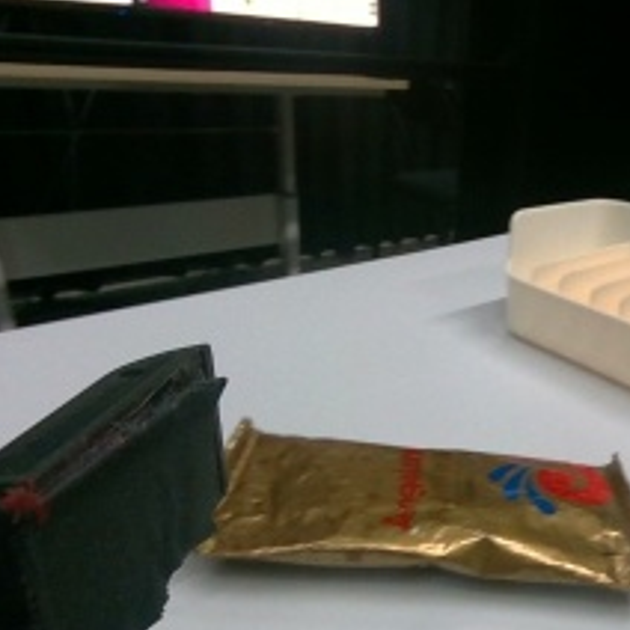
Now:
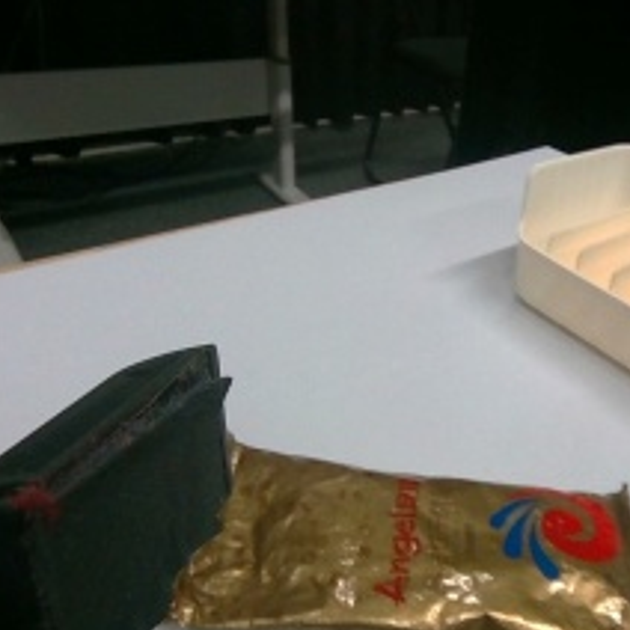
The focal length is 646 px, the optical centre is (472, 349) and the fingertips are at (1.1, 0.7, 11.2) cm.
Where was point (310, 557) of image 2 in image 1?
[322, 501]
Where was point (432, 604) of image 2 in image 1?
[436, 531]
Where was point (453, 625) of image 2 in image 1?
[456, 547]
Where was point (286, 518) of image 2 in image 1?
[301, 476]
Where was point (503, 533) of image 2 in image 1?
[502, 483]
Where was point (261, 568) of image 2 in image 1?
[277, 514]
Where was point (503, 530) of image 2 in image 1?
[502, 481]
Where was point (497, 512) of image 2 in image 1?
[496, 469]
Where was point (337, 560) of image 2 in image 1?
[347, 502]
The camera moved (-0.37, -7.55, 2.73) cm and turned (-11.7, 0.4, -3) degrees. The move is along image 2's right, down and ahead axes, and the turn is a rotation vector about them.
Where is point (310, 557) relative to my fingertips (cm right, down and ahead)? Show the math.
Match in image 1: (322, 501)
Lens distortion: small
Corrected for the turn = (322, 501) rotated by (11.7, -0.4, 3) degrees = (317, 359)
Disparity in y = 359 - 557 = -198 px
Pixels from centre = 359 - 349 = 10 px
Depth = (focal length * move down - pixels from centre * move ahead) / disparity = (646 * (-7.55) - 10 * 2.73) / (-198) = (-4877.3 - 27.3) / (-198) = -4904.6 / (-198) = 24.8 cm
Right of the camera = (x - centre x) * depth / focal length = (310 - 472) * 24.8 / 646 = -6.2 cm
Down from the camera = (y - centre y) * depth / focal length = (557 - 349) * 24.8 / 646 = 8.0 cm
Offset = (right, down, depth) - fingertips = (-6.2, 8.0, 24.8) - (1.1, 0.7, 11.2) = (-7.3, 7.3, 13.6) cm
If I closed now, would that point be between the fingertips? no
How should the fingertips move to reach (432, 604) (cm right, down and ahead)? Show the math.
Match in image 1: (436, 531)
Lens distortion: small
Corrected for the turn = (436, 531) rotated by (11.7, -0.4, 3) degrees = (427, 393)
Disparity in y = 393 - 604 = -211 px
Pixels from centre = 393 - 349 = 44 px
Depth = (focal length * move down - pixels from centre * move ahead) / disparity = (646 * (-7.55) - 44 * 2.73) / (-211) = (-4877.3 - 120.12) / (-211) = -4997.42 / (-211) = 23.7 cm
Right of the camera = (x - centre x) * depth / focal length = (432 - 472) * 23.7 / 646 = -1.5 cm
Down from the camera = (y - centre y) * depth / focal length = (604 - 349) * 23.7 / 646 = 9.4 cm
Offset = (right, down, depth) - fingertips = (-1.5, 9.4, 23.7) - (1.1, 0.7, 11.2) = (-2.6, 8.7, 12.5) cm
If I closed now, would that point be between the fingertips? no
